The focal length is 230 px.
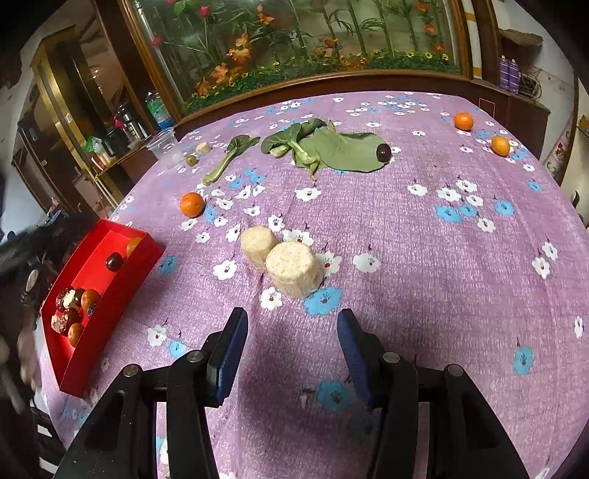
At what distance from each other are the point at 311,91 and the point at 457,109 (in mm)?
886

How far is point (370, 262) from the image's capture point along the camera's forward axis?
163 millimetres

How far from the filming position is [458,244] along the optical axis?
14.8 centimetres

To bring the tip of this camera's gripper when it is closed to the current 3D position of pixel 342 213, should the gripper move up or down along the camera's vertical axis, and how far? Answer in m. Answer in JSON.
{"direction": "up", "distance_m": 0.073}

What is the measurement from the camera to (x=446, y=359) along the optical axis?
0.10m

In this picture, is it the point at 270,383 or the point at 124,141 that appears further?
the point at 124,141

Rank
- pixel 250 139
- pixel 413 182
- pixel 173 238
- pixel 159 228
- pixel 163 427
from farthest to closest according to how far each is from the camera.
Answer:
pixel 250 139 → pixel 159 228 → pixel 173 238 → pixel 413 182 → pixel 163 427

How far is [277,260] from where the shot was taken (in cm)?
15.2

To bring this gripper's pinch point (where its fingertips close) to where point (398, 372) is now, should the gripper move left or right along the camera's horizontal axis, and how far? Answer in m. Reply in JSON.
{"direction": "right", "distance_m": 0.037}

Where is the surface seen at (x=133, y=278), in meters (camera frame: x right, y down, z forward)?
(-0.183, 0.028, 0.214)

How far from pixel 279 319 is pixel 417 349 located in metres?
0.10

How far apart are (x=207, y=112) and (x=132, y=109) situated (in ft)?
2.67

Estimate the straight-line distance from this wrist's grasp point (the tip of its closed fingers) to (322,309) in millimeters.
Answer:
30

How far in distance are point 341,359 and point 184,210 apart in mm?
247

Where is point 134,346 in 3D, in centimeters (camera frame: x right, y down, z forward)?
(-15.5, 9.1, 17.1)

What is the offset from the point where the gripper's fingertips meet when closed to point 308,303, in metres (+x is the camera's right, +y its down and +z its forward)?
(0.011, -0.001, 0.029)

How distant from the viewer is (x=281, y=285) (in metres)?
0.15

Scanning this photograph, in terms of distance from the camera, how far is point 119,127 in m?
1.16

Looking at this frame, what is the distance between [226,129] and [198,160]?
17.4 centimetres

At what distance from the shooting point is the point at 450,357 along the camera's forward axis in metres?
0.10

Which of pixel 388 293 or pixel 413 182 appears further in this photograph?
pixel 413 182

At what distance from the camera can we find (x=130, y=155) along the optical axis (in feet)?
3.93

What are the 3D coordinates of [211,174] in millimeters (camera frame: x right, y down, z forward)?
(-128, -128, 331)

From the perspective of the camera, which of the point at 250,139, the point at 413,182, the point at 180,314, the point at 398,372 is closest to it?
the point at 398,372

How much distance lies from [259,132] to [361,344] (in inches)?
17.52

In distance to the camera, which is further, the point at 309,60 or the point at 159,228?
the point at 309,60

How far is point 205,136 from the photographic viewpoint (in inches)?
21.04
